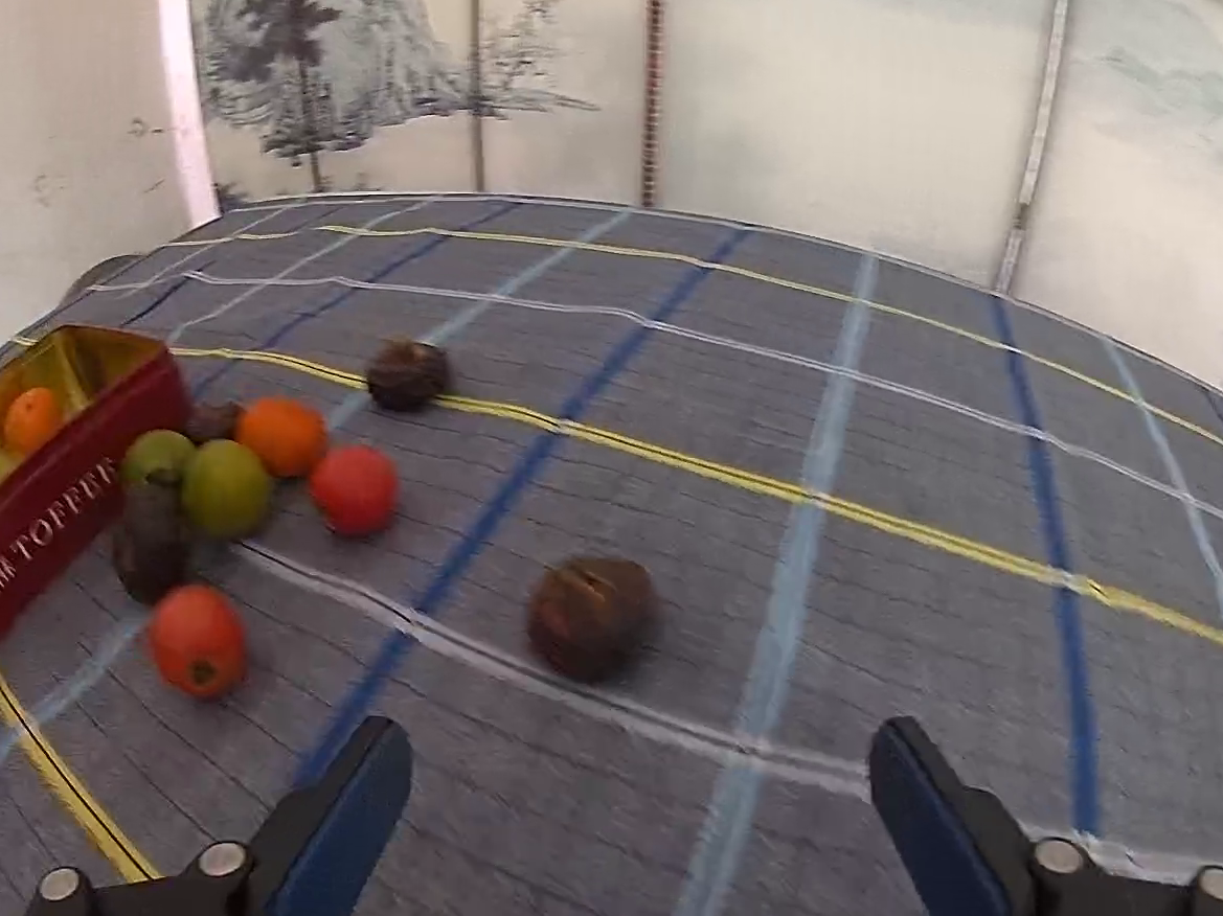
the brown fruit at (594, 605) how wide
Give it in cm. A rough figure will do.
approx. 3 centimetres
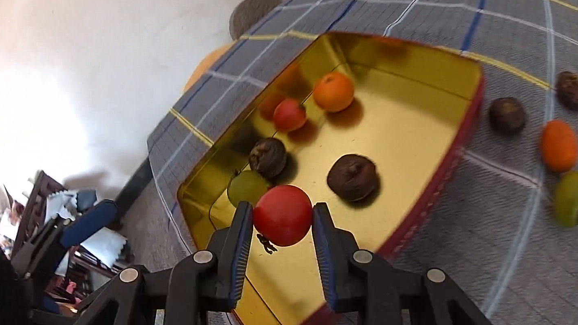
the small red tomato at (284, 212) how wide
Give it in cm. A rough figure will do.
approx. 3 centimetres
